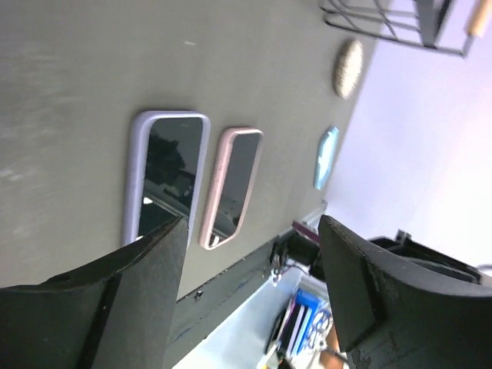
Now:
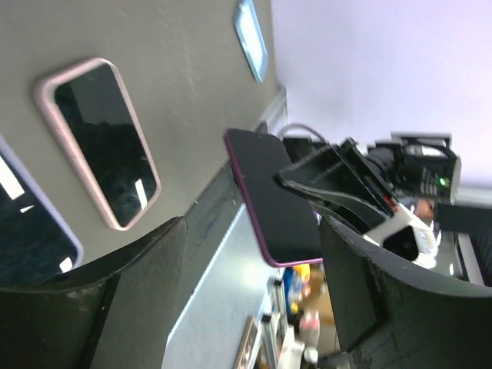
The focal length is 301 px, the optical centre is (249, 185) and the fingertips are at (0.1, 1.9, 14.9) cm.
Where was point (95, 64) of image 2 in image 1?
[256, 132]
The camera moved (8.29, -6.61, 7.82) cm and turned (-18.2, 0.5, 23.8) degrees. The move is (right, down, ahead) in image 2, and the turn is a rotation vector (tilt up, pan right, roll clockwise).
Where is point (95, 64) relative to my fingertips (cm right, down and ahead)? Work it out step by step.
In image 1: (256, 132)
Lens distortion: small
Without the rotation = (256, 132) rotated by (18.2, -0.5, -23.8) degrees = (208, 29)
Shift in x = 208 - 95 = 113 px
Pixels from centre = 208 - 249 = -41 px
Depth = (focal length * move right - pixels from centre * move ahead) / shift = (301 * 8.29 - (-41) * 7.82) / 113 = (2495.29 - (-320.62)) / 113 = 2815.91 / 113 = 24.9 cm
Right of the camera ~ -12.9 cm
Down from the camera ~ -10.2 cm
Offset = (right, down, depth) - fingertips = (-12.9, -10.2, 24.9) - (0.1, 1.9, 14.9) = (-13.0, -12.1, 10.0) cm
If I closed now, would that point be between the fingertips? no
